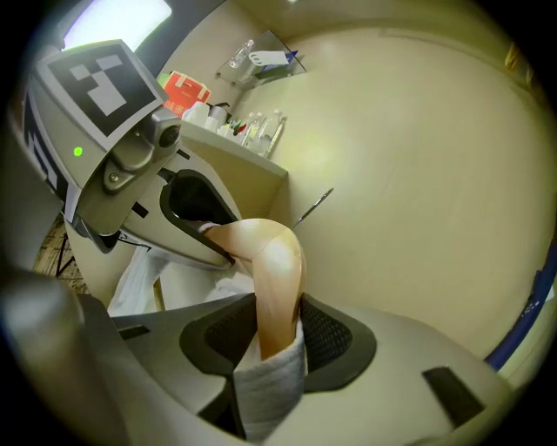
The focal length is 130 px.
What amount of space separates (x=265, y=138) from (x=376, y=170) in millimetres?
404

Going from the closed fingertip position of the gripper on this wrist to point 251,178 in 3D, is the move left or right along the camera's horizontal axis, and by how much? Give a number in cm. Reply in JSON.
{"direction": "left", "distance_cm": 7.3}

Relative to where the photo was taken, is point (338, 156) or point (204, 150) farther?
point (338, 156)

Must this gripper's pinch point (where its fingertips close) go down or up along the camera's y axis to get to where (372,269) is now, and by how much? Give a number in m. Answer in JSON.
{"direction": "down", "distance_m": 0.053}

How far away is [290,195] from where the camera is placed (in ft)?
1.389

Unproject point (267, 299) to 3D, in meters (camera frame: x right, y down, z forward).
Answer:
(-0.010, 0.058, 0.094)

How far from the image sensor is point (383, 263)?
0.827 feet

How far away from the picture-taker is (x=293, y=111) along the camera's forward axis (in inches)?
16.69

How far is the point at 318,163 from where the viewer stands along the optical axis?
14.29 inches

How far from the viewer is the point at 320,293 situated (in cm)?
34.3

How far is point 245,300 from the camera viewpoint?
8.6cm

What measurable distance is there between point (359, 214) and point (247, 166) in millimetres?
310

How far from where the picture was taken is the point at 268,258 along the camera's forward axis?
10.4cm

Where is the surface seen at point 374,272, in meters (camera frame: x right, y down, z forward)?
(0.224, 0.113, 0.263)

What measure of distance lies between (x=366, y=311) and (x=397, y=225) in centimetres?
22.2

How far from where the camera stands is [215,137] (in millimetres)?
230

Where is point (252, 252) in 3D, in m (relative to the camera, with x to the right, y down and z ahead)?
(-0.023, 0.023, 0.108)

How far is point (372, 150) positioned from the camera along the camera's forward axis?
269mm

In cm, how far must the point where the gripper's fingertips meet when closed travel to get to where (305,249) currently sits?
28.8

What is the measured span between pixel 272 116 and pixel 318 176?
0.328 metres

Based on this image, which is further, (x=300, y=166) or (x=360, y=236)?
(x=300, y=166)

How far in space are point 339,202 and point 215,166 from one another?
318 mm

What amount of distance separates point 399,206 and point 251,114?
685mm

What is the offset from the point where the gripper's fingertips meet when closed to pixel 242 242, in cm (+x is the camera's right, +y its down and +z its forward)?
(-2.6, -3.7, 0.6)

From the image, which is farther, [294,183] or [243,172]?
[294,183]
